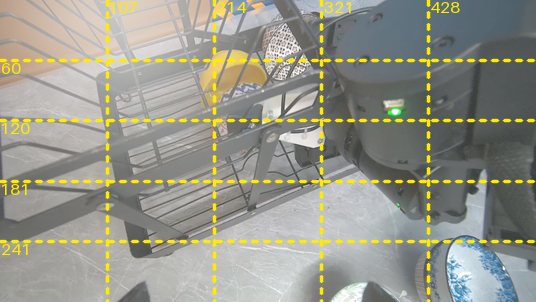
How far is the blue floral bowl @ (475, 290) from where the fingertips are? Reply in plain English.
0.381 m.

